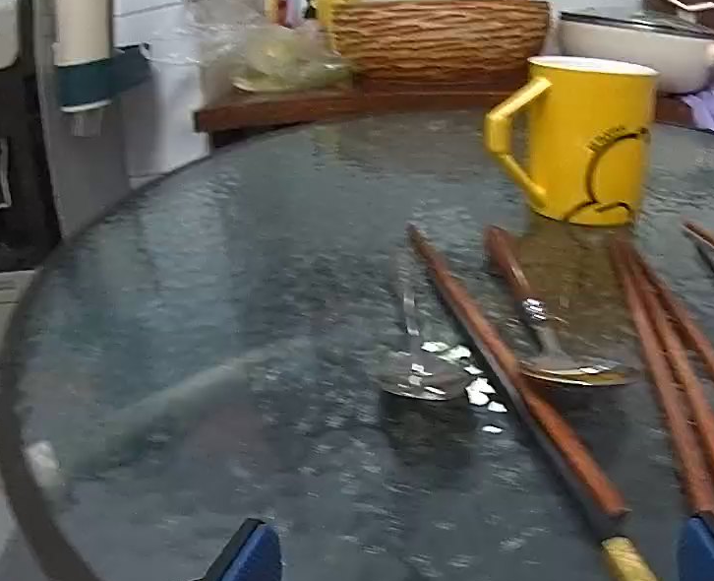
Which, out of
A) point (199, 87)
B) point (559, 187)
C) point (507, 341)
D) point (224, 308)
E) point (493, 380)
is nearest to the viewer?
point (493, 380)

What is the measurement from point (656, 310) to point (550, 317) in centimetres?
5.3

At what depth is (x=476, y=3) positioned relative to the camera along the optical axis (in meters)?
0.848

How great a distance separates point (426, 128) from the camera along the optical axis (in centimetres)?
66.8

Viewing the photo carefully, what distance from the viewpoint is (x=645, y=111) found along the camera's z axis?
348 mm

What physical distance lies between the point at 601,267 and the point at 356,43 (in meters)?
0.760

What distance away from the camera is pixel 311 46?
98.4 centimetres

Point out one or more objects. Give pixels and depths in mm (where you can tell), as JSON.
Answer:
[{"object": "round glass table", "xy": [248, 306]}, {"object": "yellow mug", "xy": [587, 139], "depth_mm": 353}, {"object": "sink basket", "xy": [440, 35], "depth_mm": 874}, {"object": "gold-banded chopstick", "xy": [533, 424], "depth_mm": 207}]

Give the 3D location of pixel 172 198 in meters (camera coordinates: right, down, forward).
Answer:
(-0.163, -0.082, 0.509)

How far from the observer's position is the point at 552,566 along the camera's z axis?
0.154m

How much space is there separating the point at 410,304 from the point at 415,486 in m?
0.123

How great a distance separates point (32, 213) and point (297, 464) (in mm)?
796

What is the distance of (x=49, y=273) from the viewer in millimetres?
393

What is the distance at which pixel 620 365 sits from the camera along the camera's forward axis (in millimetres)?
233

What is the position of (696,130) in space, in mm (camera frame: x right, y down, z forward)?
(420, -217, 665)

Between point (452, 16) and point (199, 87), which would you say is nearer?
point (452, 16)

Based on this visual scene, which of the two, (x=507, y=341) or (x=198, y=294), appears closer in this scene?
(x=507, y=341)

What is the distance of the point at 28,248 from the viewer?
2.804ft
